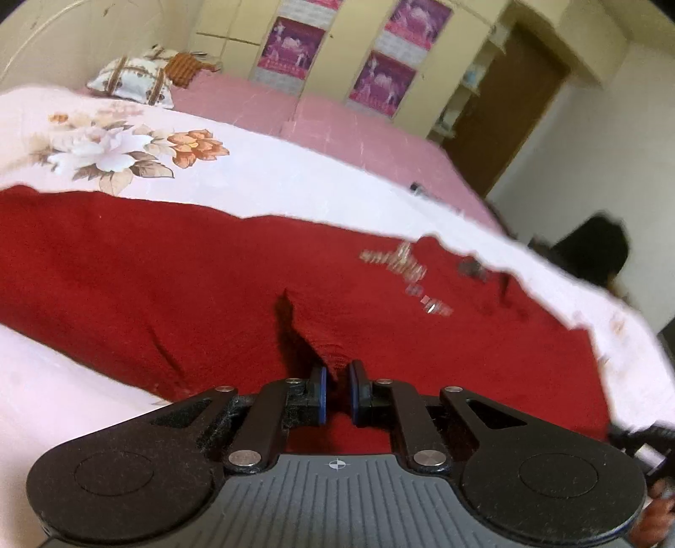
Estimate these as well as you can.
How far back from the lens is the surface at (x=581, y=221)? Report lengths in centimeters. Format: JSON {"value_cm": 208.0}
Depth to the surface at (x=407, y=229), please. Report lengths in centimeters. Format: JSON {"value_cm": 32.7}
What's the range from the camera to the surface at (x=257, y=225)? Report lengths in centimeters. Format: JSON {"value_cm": 21.9}
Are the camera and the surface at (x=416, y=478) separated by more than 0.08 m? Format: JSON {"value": false}
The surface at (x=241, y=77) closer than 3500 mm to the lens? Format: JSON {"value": true}
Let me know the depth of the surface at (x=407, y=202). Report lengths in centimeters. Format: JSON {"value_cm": 37.2}
